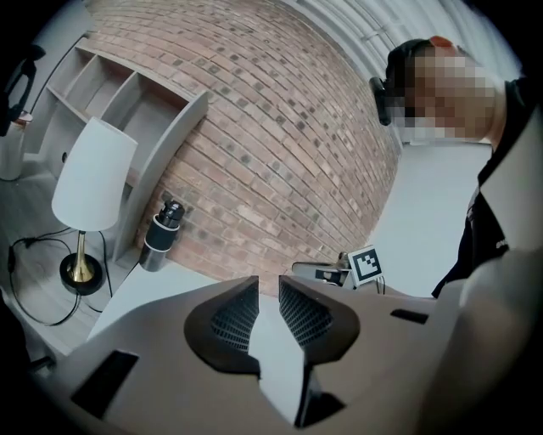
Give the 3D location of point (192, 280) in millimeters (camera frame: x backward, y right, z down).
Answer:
(-441, -320, 264)

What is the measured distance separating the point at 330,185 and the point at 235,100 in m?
0.609

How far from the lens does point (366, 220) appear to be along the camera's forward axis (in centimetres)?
88.2

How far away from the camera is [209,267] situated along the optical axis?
1.711 ft

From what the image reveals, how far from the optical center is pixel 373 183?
82.6 centimetres

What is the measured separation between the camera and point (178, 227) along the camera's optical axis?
36.8 centimetres

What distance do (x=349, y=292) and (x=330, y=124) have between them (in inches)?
31.08

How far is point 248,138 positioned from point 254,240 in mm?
436

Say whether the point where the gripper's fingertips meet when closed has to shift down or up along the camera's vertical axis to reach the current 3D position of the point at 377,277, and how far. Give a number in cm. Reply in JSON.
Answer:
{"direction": "down", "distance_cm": 6.8}

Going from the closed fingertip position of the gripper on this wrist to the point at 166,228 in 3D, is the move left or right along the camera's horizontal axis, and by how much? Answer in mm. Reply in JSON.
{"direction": "left", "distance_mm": 318}

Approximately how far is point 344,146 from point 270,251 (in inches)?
28.50

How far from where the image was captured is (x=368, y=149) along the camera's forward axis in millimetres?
730

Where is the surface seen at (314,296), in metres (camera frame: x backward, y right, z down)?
(-0.072, 0.028, 0.051)

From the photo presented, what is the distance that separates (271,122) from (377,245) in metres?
1.195

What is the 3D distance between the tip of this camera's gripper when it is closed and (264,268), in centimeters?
56.6

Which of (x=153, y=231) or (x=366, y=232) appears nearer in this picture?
(x=153, y=231)

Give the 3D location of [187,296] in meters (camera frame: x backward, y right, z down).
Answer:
(-0.065, -0.053, 0.051)

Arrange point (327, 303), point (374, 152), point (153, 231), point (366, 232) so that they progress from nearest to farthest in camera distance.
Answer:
point (327, 303) → point (153, 231) → point (374, 152) → point (366, 232)

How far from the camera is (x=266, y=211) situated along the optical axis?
0.559 meters

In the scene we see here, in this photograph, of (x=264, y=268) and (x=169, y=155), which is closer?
(x=169, y=155)

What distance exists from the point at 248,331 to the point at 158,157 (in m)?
0.438

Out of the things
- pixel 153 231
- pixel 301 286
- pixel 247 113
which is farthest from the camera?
pixel 247 113

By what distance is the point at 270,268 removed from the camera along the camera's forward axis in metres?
0.643

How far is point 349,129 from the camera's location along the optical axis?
62.6 centimetres

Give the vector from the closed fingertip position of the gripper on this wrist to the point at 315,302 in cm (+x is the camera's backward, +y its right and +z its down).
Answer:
(4.3, 1.9, 0.0)

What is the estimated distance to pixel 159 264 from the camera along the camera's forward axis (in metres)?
0.351

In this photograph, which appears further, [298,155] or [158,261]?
[298,155]
